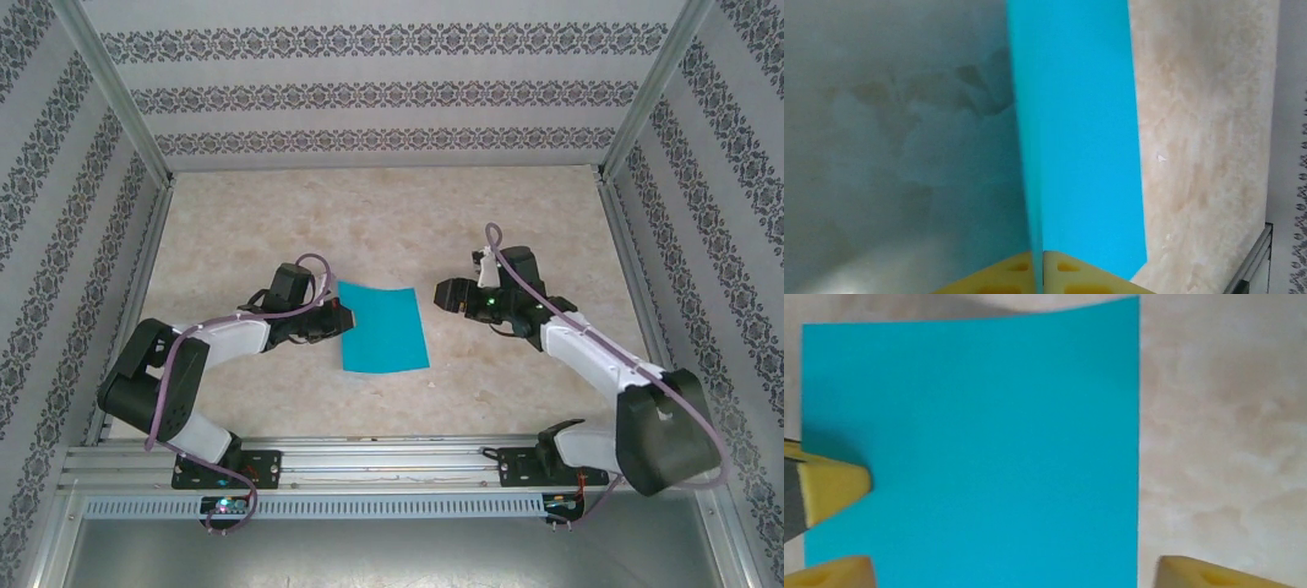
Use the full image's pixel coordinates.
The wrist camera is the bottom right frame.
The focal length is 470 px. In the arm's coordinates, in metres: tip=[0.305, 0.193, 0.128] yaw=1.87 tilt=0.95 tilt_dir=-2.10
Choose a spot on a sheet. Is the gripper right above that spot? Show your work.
Sheet: at (978, 482)
Where the gripper would land: (1227, 537)
Error right in the image ~ -0.120 m
Error up in the image ~ 0.024 m
Image right, in the arm's axes = (cos(yaw), sin(yaw)) = (cos(1.87), sin(1.87)) = (-0.295, 0.956)
Image up, in the arm's axes = (-sin(yaw), cos(yaw)) = (-0.956, -0.295)
Move = error right * image right + error up * image up = -0.120 * (-0.295, 0.956) + 0.024 * (-0.956, -0.295) = (0.012, -0.122) m
New position = tip + move = (0.305, 0.193) + (0.012, -0.122) = (0.317, 0.071) m
Distance to move = sqrt(0.012**2 + (-0.122)**2) = 0.123 m
Lined up (within 0.02 m)? 0.123 >= 0.02, so no
